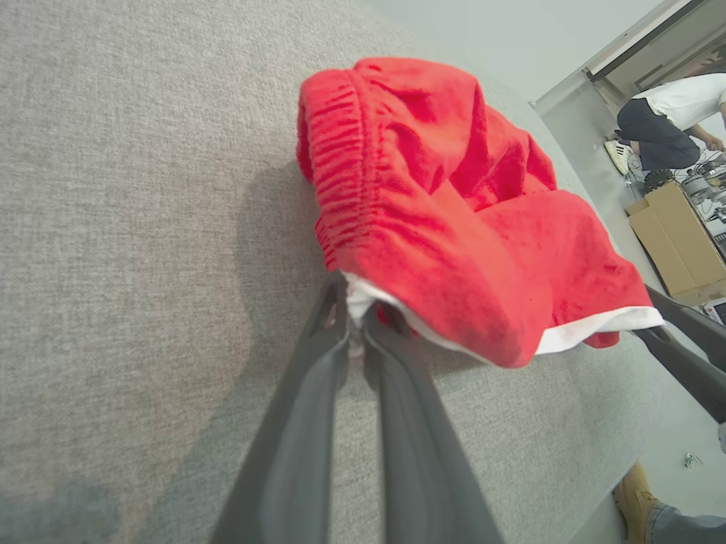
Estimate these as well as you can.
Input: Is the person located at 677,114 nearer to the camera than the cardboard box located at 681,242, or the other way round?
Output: cardboard box
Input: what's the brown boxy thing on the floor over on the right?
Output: a cardboard box
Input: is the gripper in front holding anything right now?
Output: yeah, it's got the white edge of some red fabric between its fingers.
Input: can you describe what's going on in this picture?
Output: a piece of red fabric with white trim is bunched up on a grey fabric-covered surface, with dark gripper fingers at its edge and another gripper reaching in from the right. in the background someone in a white top and dark bottoms is crouching on the floor near a cardboard box and some clutter. part of another person's leg and tan shoe shows at the bottom right.
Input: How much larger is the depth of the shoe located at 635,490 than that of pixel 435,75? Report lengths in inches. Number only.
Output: 28.9
